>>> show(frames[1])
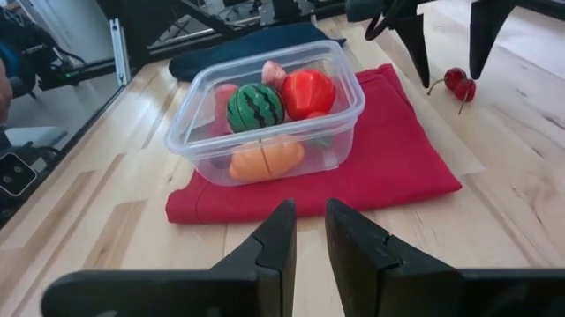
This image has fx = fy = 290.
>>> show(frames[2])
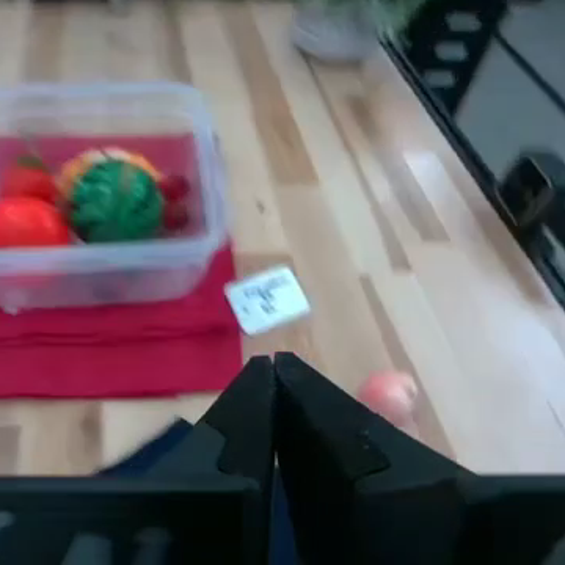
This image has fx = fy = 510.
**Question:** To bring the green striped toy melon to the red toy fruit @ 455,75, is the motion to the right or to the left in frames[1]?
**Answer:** right

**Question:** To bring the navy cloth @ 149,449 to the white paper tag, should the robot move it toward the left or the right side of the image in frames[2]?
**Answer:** right

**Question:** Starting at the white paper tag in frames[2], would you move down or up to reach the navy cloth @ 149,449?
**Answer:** down

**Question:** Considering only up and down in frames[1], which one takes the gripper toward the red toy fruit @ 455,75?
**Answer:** up

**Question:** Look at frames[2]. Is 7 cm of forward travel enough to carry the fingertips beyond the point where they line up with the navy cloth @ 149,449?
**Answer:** Nope

